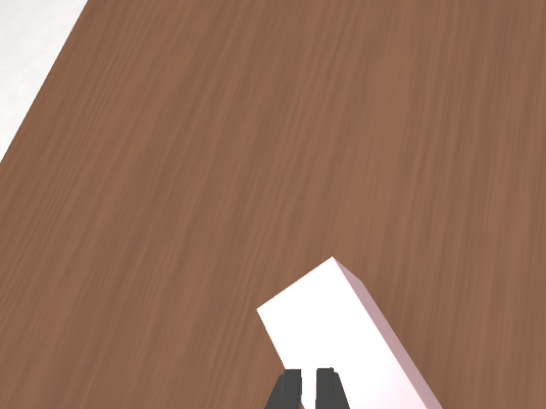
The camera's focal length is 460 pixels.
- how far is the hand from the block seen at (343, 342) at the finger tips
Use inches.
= 2.0
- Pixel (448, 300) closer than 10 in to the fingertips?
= yes
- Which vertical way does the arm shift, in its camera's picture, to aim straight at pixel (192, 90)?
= up
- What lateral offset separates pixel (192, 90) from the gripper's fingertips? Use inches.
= 4.5 to the left
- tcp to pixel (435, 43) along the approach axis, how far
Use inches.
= 8.6
